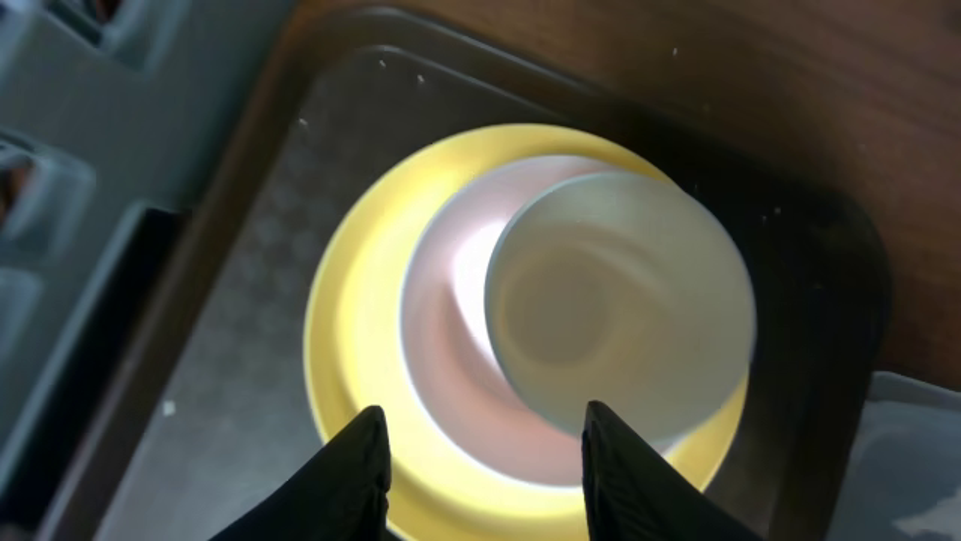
Robot, how far forward along the tool axis is the plate at (455, 501) from your fingertips? Use a full sentence. Along where the gripper points, the separation between its tips and the plate at (455, 501) is 7.6 centimetres.
how far left or right do the fingers have to go to be in line with the plate at (455, 501)
Use a full sentence. The sideways correction needed to align the end effector with the plate at (455, 501) is 0.9 centimetres left.
